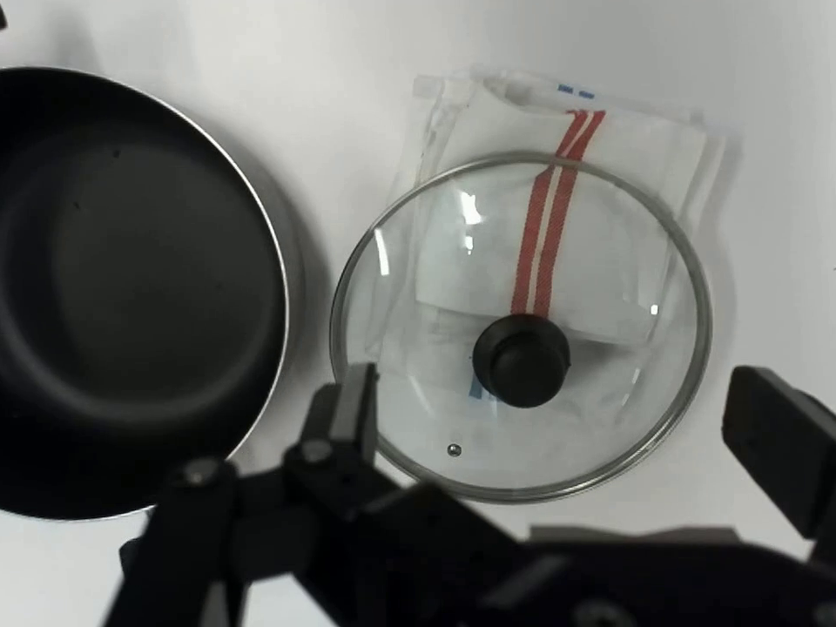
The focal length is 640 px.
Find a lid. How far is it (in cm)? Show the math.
Position in the image: (522, 299)
Endpoints: (436, 175), (610, 476)
Size in pixels = √((610 - 436)² + (476 - 175)²) = 348 px
Actual size ≈ 24.6 cm
Depth = focal length × actual size / size in pixels = 640 × 24.6 / 348 = 45.2 cm
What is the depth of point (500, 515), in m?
0.486
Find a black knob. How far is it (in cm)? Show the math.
Position in the image: (522, 351)
Endpoints: (475, 344), (565, 374)
Size in pixels = √((565 - 475)² + (374 - 344)²) = 95 px
Actual size ≈ 6.1 cm
Depth = focal length × actual size / size in pixels = 640 × 6.1 / 95 = 41.1 cm
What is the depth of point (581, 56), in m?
0.425
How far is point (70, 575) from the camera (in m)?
0.487
